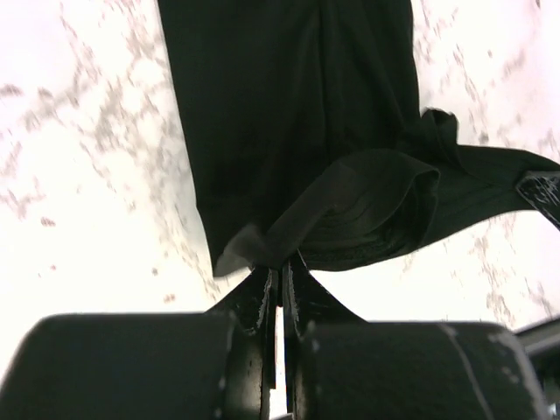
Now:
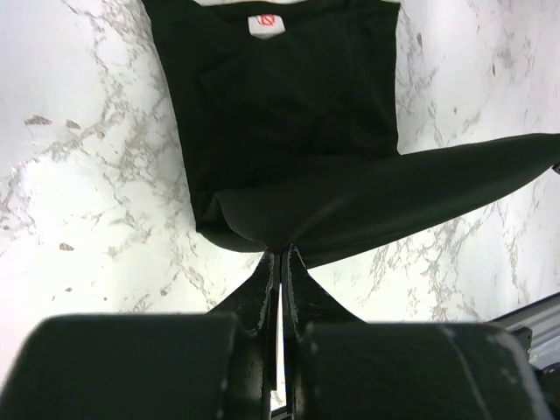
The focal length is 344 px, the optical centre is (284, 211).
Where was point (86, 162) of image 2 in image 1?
[62, 132]
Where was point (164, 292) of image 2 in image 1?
[156, 270]
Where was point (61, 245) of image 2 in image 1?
[42, 219]
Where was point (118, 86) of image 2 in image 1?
[89, 50]
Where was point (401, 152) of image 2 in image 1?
[421, 108]
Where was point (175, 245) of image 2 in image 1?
[164, 219]
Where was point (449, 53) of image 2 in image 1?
out of view
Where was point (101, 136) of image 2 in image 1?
[76, 103]
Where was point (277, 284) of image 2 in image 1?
on the gripper
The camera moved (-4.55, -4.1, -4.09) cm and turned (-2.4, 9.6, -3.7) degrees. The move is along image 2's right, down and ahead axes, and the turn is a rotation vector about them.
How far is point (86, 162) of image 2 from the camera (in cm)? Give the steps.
Same point in image 1: (62, 132)
Lens distortion: small
Corrected for the turn = (62, 132) rotated by (2.4, -9.6, 3.7) degrees = (-27, 86)
Shift in x = -27 - 86 = -113 px
Pixels from centre = -27 - 284 = -311 px
Depth = (focal length * move right - pixels from centre * move ahead) / shift = (344 * (-4.55) - (-311) * (-4.09)) / (-113) = (-1565.2 - 1271.99) / (-113) = -2837.19 / (-113) = 25.1 cm
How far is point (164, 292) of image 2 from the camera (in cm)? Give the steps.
Same point in image 1: (156, 270)
Lens distortion: small
Corrected for the turn = (156, 270) rotated by (2.4, -9.6, 3.7) degrees = (83, 249)
Shift in x = 83 - 164 = -81 px
Pixels from centre = 83 - 284 = -201 px
Depth = (focal length * move right - pixels from centre * move ahead) / shift = (344 * (-4.55) - (-201) * (-4.09)) / (-81) = (-1565.2 - 822.09) / (-81) = -2387.29 / (-81) = 29.5 cm
